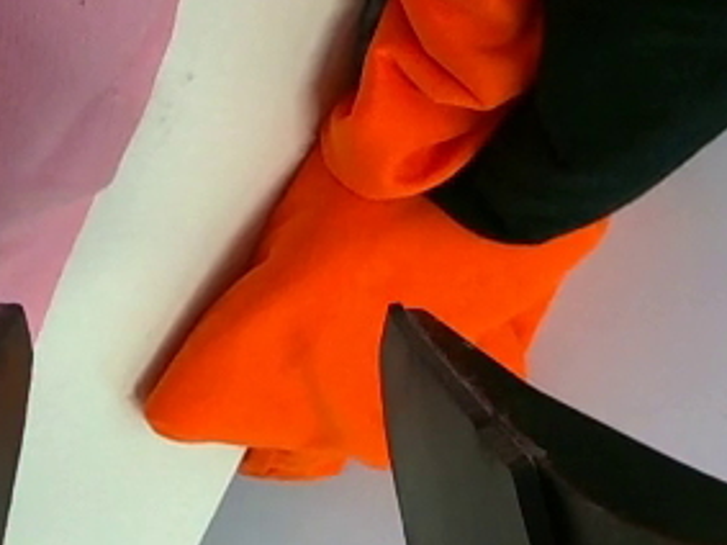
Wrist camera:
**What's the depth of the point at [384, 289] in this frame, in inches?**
In camera coordinates, the point at [384, 289] has a depth of 11.6 in.

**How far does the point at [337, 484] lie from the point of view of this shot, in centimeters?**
The point at [337, 484] sits 44.7 cm from the camera.

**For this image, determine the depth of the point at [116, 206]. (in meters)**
Seen from the camera, the point at [116, 206] lies at a depth of 0.231 m.

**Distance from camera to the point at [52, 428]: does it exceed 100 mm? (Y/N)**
Y

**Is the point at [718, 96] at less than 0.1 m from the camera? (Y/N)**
N

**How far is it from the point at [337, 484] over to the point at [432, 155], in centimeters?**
The distance of the point at [337, 484] from the point at [432, 155] is about 21.1 cm.

